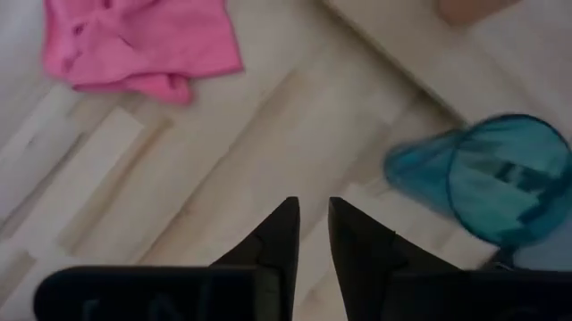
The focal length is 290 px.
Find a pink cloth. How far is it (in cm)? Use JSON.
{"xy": [126, 45], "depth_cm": 30.3}
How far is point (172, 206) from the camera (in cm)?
34.3
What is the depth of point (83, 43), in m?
0.305
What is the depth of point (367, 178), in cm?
35.2
